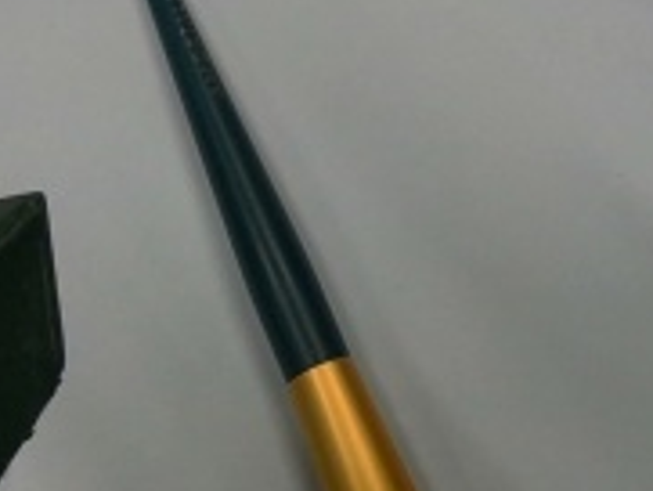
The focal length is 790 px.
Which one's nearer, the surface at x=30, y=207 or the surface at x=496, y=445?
The surface at x=30, y=207.
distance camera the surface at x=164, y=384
About 14.9 cm.
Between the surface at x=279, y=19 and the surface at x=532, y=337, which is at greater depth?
The surface at x=279, y=19.
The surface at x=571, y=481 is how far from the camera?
About 14.6 cm.
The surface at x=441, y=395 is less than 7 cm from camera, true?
No.
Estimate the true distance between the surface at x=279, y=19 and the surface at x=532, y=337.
About 9.0 cm.
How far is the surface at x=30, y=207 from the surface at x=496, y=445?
About 9.7 cm.
